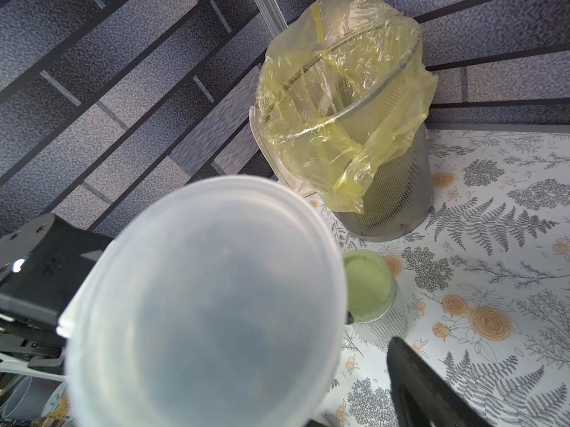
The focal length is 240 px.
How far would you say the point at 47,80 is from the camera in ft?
1.54

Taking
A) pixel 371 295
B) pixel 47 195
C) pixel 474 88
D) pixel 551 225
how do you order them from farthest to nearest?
1. pixel 47 195
2. pixel 474 88
3. pixel 551 225
4. pixel 371 295

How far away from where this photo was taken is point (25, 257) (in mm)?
138

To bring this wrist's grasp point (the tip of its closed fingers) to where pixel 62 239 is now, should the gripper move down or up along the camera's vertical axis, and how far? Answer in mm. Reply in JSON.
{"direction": "up", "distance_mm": 37}

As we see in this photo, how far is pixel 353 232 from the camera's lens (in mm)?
487

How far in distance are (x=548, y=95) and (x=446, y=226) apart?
0.912 feet

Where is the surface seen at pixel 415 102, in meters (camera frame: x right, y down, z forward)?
(0.150, -0.119, 0.274)

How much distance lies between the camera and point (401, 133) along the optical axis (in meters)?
0.28

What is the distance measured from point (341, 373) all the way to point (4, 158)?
2.353 feet

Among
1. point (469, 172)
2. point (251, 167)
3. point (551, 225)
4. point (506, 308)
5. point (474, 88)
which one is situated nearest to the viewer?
point (506, 308)

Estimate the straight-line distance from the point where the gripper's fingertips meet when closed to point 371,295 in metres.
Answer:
0.20

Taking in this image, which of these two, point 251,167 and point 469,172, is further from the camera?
point 251,167

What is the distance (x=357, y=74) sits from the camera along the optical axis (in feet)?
1.39

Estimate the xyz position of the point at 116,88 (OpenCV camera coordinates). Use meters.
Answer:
(-0.371, -0.258, 0.531)

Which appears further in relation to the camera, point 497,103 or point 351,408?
point 497,103

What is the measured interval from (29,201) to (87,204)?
0.09m

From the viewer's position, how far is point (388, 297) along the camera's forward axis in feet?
0.86

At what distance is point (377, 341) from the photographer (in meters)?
0.33

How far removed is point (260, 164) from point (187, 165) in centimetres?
22.8

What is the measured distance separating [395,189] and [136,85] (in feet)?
1.94

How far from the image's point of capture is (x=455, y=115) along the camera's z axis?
544 millimetres

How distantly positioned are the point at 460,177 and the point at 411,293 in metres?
0.23

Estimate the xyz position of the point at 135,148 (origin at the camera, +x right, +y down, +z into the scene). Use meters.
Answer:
(-0.361, -0.147, 0.581)

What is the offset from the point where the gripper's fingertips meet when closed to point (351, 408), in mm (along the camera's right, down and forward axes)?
(91, 203, 236)

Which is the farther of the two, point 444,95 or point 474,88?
point 444,95

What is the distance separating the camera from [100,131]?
53.6 centimetres

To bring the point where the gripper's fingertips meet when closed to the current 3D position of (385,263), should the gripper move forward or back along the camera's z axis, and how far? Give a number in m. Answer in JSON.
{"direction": "forward", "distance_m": 0.181}
